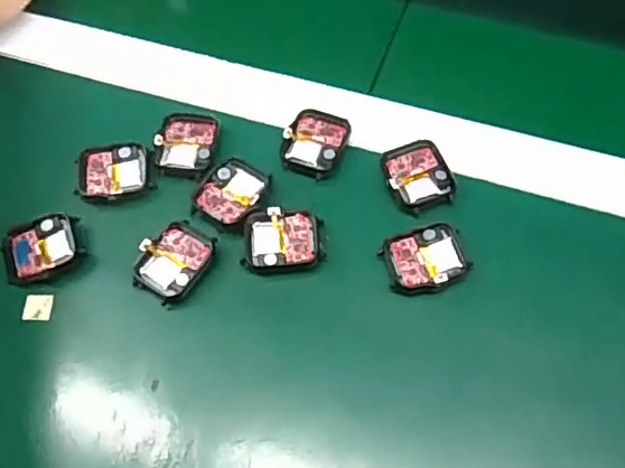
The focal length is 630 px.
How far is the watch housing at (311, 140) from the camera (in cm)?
39.9
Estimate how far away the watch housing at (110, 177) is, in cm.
39.5
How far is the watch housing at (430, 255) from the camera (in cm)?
36.5
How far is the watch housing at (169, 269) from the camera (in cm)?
37.2
